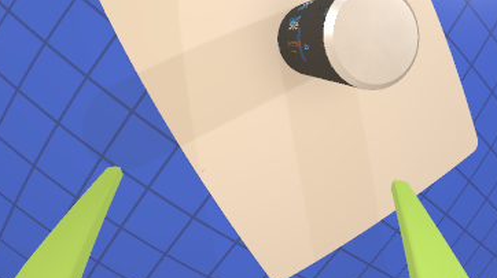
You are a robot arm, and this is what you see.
The gap between the jaw tips and the can is about 4.7in.
Measured from the fingertips, the spot at (x=218, y=25) is 8.5in away.
